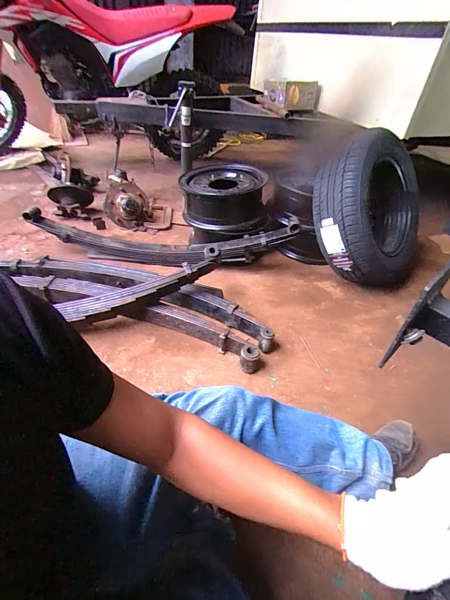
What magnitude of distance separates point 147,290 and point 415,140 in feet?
4.57

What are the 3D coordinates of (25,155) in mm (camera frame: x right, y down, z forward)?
(-1511, -1091, 2284)

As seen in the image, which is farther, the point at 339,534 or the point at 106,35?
the point at 106,35

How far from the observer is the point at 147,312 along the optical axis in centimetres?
111.6

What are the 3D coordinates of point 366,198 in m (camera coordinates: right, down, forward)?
(0.548, -0.391, 1.167)

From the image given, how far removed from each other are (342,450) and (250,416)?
0.28 metres

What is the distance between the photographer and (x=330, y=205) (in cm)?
115.7

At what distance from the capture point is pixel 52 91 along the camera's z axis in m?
2.03

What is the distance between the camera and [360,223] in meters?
1.15

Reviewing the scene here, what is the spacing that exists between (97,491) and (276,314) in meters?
0.91

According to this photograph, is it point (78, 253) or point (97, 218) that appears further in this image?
point (97, 218)

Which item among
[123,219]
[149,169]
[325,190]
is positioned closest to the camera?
[325,190]

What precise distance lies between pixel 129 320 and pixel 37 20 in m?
1.72

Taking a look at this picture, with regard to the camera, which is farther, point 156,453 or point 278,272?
point 278,272

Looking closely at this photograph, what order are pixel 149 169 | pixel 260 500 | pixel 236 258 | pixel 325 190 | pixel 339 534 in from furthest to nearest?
pixel 149 169
pixel 236 258
pixel 325 190
pixel 260 500
pixel 339 534

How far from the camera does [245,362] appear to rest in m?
0.98

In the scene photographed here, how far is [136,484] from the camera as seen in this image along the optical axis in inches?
18.17

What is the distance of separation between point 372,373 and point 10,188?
2290 millimetres

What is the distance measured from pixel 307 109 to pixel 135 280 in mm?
1467

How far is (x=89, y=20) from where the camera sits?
155.7cm

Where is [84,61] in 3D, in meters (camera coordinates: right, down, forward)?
(-0.851, -1.441, 1.821)

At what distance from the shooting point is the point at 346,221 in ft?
3.70

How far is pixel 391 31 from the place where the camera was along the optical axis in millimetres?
1330
